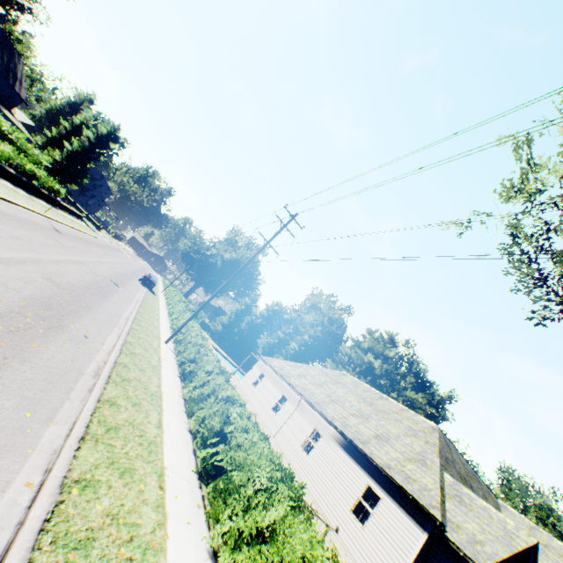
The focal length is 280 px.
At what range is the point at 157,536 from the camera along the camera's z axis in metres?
4.49

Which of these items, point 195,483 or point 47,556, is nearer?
point 47,556

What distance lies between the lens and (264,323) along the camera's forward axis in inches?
2094

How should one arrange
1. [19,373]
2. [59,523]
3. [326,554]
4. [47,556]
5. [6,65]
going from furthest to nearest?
[6,65] > [19,373] > [326,554] > [59,523] > [47,556]

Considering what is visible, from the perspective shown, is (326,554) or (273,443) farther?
(273,443)

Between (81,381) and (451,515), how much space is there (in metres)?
14.3

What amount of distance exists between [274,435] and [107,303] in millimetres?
13789

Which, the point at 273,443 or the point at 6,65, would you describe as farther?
the point at 6,65

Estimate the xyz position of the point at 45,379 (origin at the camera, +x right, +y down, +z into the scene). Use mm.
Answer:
(-4759, 1976, 5672)

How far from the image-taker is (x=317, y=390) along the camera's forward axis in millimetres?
21859

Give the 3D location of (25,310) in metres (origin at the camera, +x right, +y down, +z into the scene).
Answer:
(-6.59, 0.76, 7.24)

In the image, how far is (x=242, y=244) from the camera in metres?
65.2

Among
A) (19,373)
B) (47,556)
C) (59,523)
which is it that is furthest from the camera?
(19,373)

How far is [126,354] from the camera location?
10.0 meters

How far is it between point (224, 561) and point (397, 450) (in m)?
13.1

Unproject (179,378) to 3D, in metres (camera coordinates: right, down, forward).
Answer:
(-4.67, 4.43, 12.82)

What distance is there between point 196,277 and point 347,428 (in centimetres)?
5588

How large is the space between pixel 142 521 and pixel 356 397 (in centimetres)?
1936

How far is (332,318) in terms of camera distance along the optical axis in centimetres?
6706

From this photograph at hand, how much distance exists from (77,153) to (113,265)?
32803 mm

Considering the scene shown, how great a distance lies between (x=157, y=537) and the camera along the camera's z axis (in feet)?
14.6

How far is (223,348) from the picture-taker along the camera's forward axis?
52.8m

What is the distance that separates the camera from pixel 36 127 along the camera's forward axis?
74.6 meters
